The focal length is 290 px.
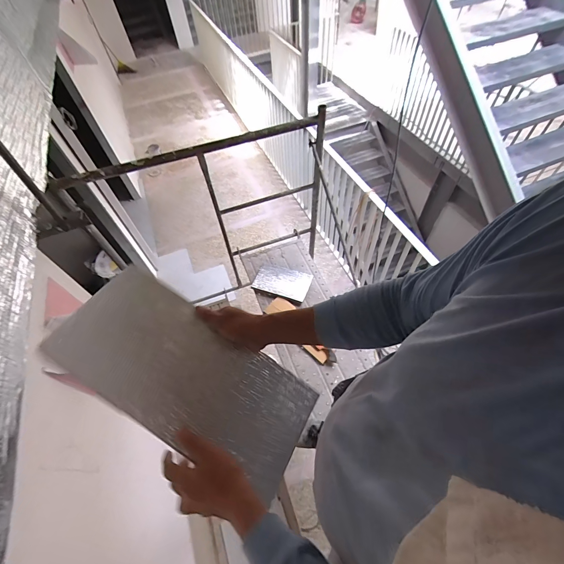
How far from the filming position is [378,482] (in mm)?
246

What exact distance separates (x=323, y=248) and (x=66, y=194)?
6.653 ft

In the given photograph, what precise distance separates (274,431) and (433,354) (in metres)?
0.36

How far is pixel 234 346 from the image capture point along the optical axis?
536mm

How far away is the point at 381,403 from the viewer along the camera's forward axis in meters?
0.29

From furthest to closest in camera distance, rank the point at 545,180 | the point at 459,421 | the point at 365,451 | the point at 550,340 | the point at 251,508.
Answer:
the point at 545,180, the point at 251,508, the point at 365,451, the point at 459,421, the point at 550,340

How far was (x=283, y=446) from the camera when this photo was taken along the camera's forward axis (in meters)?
0.50

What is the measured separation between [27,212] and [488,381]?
0.48 m

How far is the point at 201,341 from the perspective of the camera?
521 millimetres

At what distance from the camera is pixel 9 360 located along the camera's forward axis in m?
0.23

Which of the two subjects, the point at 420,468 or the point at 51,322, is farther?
the point at 51,322

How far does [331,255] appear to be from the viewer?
272.5cm

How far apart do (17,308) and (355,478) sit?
1.122 ft

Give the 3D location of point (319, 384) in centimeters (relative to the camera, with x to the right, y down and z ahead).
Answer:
(17.2, 47.7, 135.8)

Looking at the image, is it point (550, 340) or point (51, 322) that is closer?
point (550, 340)

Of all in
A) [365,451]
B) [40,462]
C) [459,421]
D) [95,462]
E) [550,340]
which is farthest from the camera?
[95,462]

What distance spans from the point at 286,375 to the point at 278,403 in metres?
0.05

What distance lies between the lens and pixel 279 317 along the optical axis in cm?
49.1

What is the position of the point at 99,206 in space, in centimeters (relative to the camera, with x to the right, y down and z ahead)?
(-132.6, -54.9, 212.8)

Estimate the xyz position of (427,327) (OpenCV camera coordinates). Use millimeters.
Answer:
(135, 42, 271)

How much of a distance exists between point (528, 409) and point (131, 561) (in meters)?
1.53

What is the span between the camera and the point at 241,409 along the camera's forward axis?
50.0 centimetres

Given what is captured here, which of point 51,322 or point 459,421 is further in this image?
point 51,322
